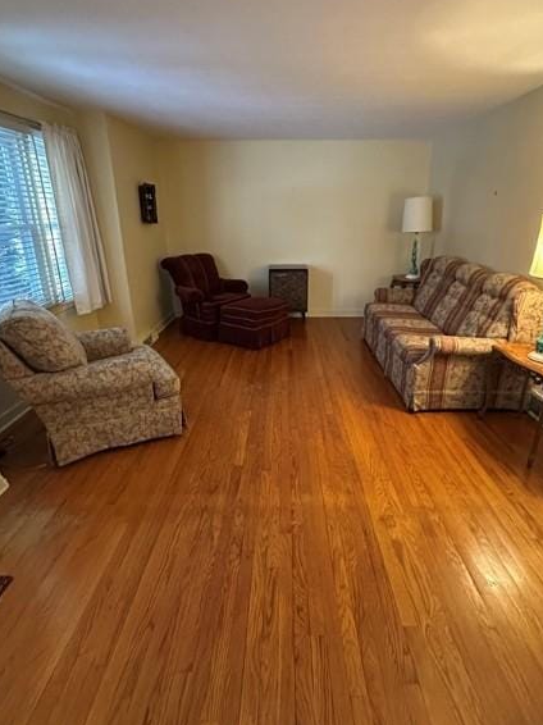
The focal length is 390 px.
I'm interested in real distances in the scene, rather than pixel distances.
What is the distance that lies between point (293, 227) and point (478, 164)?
2.28 metres

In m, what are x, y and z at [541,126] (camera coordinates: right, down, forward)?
(1.99, -1.74, 2.80)

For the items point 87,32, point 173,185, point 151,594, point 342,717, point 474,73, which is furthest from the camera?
point 173,185

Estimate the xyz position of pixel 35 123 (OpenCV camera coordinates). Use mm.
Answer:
(-1879, -1909, 3137)

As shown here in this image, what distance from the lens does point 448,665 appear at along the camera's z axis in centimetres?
131

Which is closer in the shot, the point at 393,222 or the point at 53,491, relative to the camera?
the point at 53,491

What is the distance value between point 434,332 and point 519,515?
5.96 feet

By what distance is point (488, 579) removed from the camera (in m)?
1.61

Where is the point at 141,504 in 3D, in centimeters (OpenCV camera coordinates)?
(-67, 72, 207)

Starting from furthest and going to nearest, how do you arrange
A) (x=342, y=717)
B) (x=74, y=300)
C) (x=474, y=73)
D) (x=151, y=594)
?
(x=74, y=300) → (x=474, y=73) → (x=151, y=594) → (x=342, y=717)

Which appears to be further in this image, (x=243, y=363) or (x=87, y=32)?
(x=243, y=363)

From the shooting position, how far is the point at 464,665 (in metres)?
1.31

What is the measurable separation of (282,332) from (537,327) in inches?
101

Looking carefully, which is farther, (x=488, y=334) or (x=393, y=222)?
(x=393, y=222)

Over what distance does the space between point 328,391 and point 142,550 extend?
1.92 meters

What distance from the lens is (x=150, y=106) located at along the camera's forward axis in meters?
3.33

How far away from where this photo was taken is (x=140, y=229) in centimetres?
446

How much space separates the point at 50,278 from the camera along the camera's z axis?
3.42m

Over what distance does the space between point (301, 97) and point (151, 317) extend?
9.42 ft

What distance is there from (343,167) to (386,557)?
4.71m

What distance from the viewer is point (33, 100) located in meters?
3.14

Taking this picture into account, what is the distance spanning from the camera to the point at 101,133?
144 inches

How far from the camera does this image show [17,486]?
224 cm
